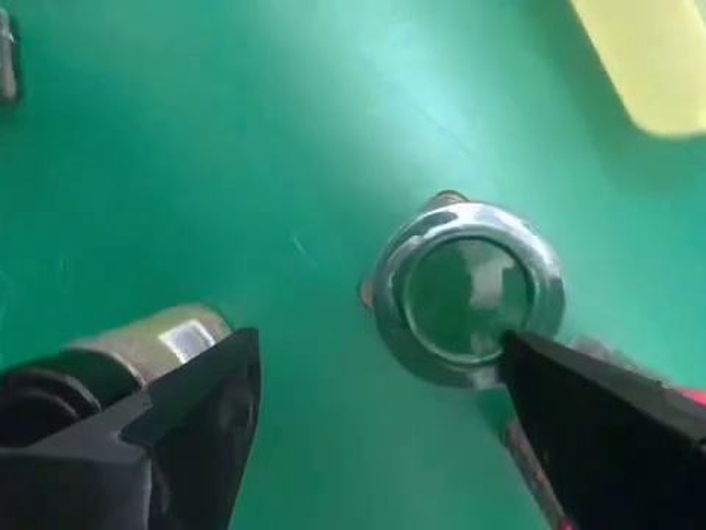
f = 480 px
Could you work out how far sideways the hand needs to shift to line up with the green-topped jar at [468, 292], in millimetres?
Right by 17 mm
From the end effector's own viewpoint, up or down to point at the green-topped jar at [468, 292]?
(a) up
(b) down
a
